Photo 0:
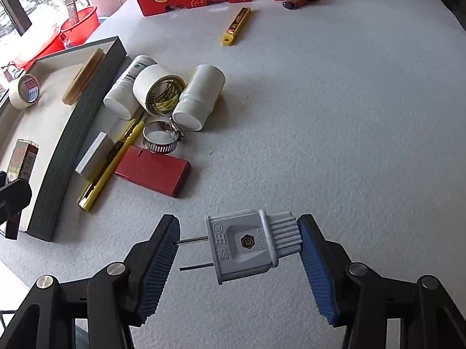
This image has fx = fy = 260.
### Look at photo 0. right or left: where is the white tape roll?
left

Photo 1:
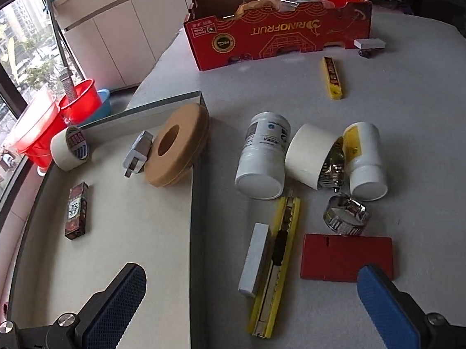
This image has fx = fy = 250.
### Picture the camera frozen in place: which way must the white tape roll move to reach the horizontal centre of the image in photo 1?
left

